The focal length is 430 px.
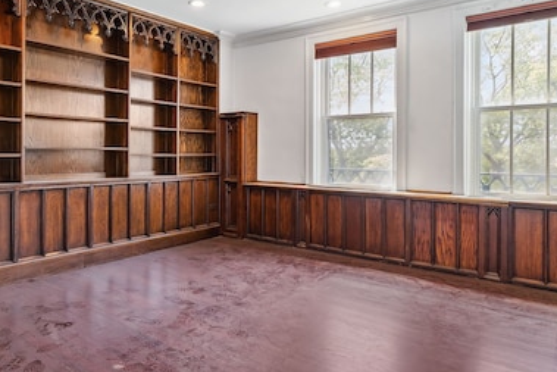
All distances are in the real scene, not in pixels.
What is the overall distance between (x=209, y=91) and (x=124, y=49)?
1.50 m

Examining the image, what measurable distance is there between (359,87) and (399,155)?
3.09ft

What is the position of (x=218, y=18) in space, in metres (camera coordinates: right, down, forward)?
(-0.74, -2.03, 5.07)

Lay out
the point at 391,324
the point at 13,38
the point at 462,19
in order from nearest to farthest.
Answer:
the point at 391,324 → the point at 13,38 → the point at 462,19

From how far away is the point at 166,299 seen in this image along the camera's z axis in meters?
3.40

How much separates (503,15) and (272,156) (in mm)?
2934

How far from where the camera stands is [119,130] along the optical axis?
4.73 metres

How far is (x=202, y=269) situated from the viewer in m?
4.28

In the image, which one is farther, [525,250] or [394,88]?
[394,88]

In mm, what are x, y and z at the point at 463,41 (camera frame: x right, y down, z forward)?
(1790, -1433, 4457)

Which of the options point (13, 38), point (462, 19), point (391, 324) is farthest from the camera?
point (462, 19)

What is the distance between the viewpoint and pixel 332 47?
526 cm

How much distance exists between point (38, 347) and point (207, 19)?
13.3 feet

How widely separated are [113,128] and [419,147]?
3343 mm

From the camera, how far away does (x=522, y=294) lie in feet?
12.9

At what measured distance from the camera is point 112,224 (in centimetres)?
453

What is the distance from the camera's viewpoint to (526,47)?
4.25 metres

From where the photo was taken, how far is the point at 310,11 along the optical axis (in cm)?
486

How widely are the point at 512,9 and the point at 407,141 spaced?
1.52 metres

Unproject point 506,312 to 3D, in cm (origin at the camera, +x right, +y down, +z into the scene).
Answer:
(163, 90, 348)

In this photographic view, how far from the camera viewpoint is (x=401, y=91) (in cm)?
480

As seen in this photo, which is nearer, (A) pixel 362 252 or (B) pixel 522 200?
(B) pixel 522 200

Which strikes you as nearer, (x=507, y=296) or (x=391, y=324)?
(x=391, y=324)
